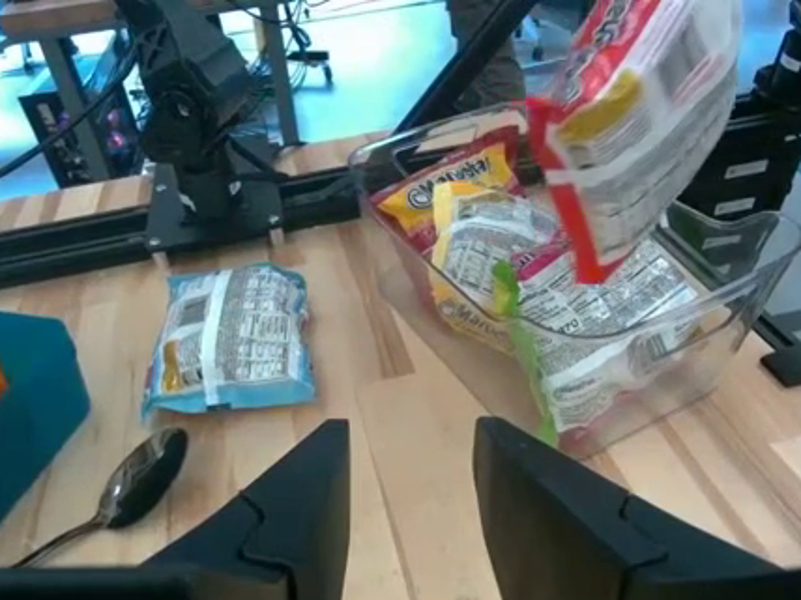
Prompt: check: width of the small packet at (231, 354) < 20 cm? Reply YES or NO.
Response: YES

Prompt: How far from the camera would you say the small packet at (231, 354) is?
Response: ~0.394 m

